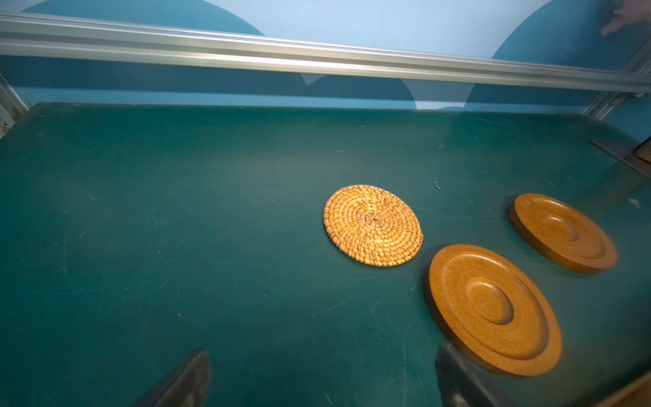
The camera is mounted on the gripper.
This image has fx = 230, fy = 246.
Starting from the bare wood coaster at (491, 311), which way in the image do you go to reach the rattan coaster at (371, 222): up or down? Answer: up
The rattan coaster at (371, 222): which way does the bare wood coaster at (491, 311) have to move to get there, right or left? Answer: left
